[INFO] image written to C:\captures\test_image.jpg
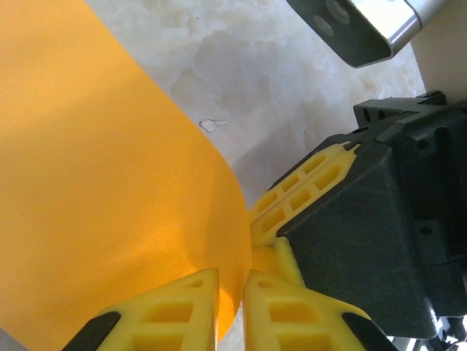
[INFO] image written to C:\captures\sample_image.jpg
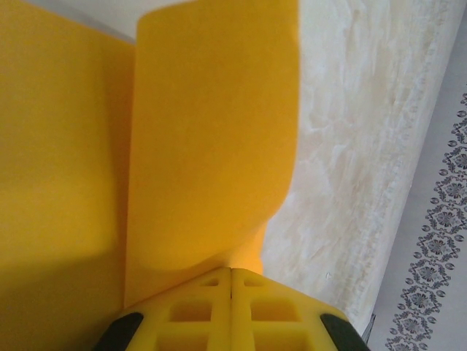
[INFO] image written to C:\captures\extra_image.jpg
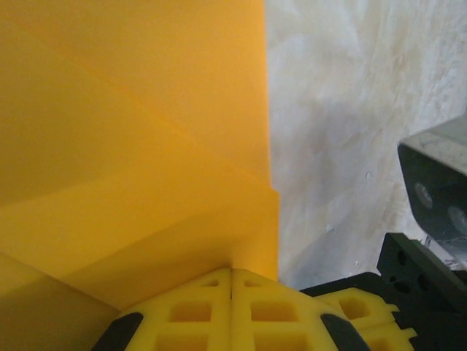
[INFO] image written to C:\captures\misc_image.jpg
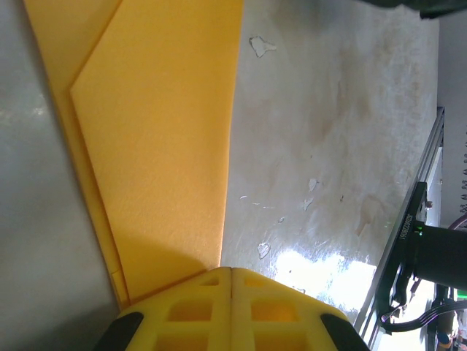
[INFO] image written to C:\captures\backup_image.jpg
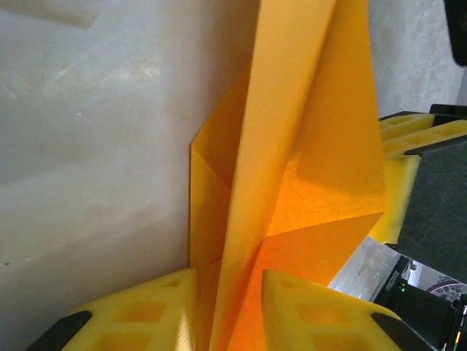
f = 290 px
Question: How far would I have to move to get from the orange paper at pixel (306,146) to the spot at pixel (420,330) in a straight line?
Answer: About 37.0 centimetres

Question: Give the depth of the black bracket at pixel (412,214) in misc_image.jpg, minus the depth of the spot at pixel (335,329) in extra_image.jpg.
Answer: 27.9 centimetres

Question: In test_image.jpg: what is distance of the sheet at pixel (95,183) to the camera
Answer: About 11.7 centimetres

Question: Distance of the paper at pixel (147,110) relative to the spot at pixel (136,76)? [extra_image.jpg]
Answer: About 0.7 centimetres

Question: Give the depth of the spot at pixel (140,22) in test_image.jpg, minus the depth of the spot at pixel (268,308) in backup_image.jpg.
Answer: 5.7 centimetres

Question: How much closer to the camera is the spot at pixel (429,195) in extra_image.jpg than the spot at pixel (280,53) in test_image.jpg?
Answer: 9.1 centimetres

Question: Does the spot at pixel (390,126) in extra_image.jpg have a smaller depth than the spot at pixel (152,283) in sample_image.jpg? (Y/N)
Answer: N

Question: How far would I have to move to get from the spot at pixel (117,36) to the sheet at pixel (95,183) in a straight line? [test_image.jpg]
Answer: About 6.8 centimetres

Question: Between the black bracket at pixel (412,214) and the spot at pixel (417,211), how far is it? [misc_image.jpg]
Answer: About 1.6 centimetres

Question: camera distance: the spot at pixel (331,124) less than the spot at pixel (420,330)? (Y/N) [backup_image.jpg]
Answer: Y

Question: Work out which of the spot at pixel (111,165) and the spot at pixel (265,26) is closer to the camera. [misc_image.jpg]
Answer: The spot at pixel (111,165)

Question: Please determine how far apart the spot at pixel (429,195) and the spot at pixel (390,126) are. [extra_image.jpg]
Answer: About 10.3 centimetres

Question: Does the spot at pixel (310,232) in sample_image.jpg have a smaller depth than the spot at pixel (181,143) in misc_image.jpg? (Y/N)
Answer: N

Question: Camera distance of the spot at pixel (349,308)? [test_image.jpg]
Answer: About 6.6 centimetres

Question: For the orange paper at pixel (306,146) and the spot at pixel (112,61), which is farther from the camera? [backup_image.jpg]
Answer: The orange paper at pixel (306,146)

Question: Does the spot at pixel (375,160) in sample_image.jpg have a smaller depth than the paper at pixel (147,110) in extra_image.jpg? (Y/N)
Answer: N

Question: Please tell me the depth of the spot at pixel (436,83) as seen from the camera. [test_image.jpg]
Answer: About 10.2 centimetres

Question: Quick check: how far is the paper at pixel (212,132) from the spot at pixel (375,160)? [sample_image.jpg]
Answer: About 21.4 centimetres

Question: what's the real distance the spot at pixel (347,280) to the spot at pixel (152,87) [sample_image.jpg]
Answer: About 28.3 centimetres

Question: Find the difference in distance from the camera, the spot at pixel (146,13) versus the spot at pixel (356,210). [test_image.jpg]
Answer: About 6.1 centimetres

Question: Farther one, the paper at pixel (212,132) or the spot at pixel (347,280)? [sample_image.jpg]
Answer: The spot at pixel (347,280)

